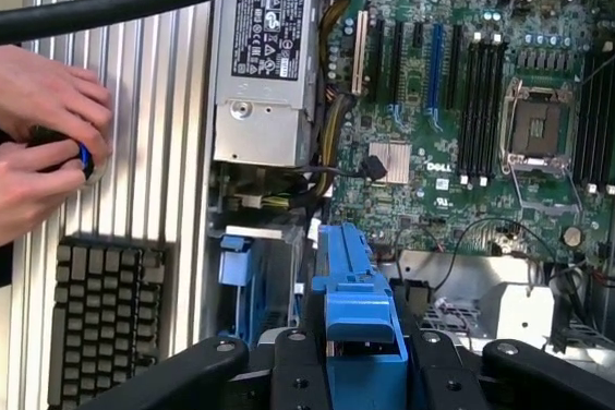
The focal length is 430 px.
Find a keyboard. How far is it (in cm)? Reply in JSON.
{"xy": [105, 342], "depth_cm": 48.2}
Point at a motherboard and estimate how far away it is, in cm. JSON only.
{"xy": [487, 84], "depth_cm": 45.8}
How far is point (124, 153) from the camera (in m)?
0.505
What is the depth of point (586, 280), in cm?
47.8
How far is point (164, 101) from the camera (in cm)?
49.8
